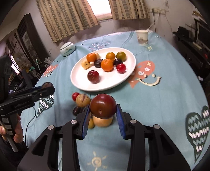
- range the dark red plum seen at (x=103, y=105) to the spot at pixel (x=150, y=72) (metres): 0.221
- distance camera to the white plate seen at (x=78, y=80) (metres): 0.300
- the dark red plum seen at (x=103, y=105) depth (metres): 0.103
